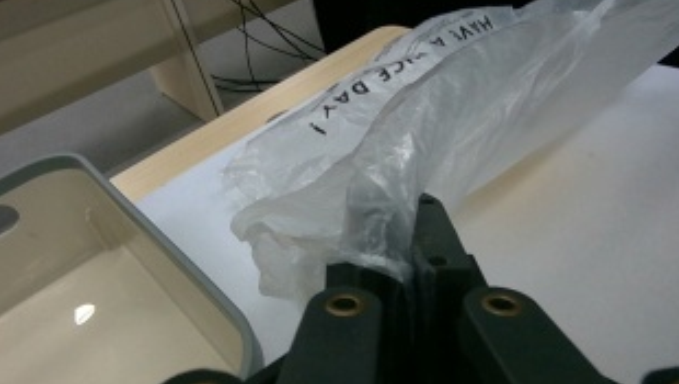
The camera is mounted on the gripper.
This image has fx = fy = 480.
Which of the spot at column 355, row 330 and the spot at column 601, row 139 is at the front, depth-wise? The spot at column 355, row 330.
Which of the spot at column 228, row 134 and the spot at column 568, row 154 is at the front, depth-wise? The spot at column 568, row 154.
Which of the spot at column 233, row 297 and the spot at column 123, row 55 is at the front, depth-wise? The spot at column 233, row 297.
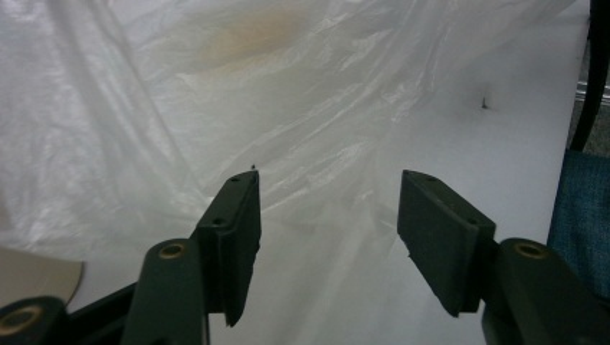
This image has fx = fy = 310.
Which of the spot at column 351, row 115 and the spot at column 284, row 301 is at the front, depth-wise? The spot at column 284, row 301.
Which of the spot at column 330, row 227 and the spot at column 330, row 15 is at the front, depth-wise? The spot at column 330, row 227.
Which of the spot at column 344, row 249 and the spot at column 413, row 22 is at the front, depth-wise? The spot at column 344, row 249.
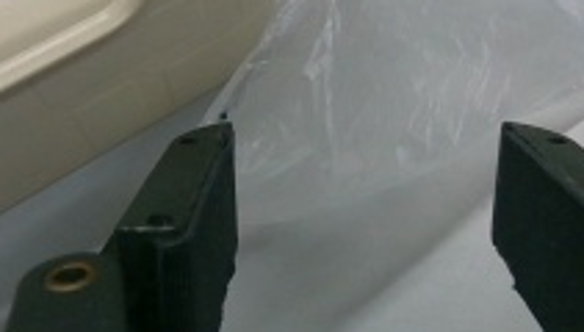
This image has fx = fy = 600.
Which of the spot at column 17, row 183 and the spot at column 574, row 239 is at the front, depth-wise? The spot at column 574, row 239.
